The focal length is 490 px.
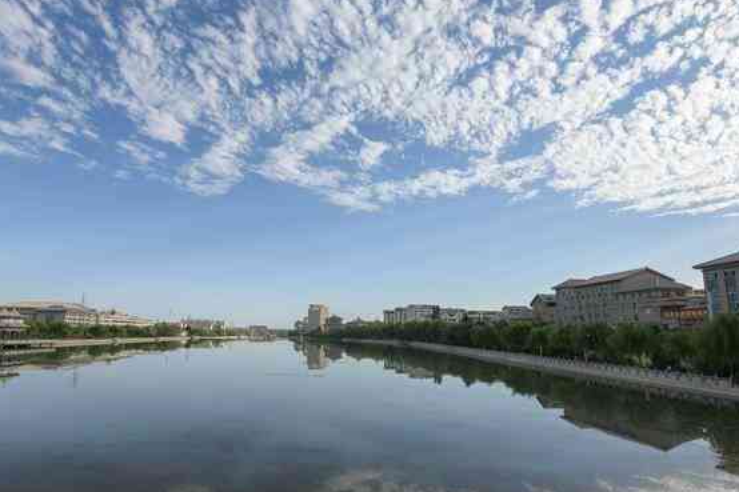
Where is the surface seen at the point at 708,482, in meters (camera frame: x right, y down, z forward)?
(12.56, 8.93, 19.52)

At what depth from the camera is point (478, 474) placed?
1936cm

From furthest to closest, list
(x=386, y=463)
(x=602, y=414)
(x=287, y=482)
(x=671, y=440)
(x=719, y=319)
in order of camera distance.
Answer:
1. (x=719, y=319)
2. (x=602, y=414)
3. (x=671, y=440)
4. (x=386, y=463)
5. (x=287, y=482)

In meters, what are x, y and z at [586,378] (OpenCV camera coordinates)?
(24.16, 15.21, 58.07)

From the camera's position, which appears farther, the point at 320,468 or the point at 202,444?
the point at 202,444

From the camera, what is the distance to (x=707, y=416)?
3416 cm

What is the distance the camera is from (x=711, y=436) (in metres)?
28.1

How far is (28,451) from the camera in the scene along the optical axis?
1999 cm

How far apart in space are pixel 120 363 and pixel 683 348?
72.3 metres

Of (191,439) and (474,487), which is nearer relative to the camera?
(474,487)

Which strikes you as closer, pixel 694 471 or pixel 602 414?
pixel 694 471

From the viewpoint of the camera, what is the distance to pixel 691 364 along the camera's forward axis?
2042 inches

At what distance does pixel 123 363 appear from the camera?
233 feet

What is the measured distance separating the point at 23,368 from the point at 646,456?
218 feet

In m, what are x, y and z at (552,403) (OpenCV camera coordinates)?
(14.41, 12.77, 40.64)

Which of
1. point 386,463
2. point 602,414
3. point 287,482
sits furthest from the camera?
point 602,414

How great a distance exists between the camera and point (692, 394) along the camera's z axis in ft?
144

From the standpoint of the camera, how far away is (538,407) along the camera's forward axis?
38533 millimetres

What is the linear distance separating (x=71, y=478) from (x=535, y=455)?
64.2 ft

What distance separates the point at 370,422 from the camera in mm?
30174

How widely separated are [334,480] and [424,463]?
15.6ft

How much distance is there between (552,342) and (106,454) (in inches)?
2629

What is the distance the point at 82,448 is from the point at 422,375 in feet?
157
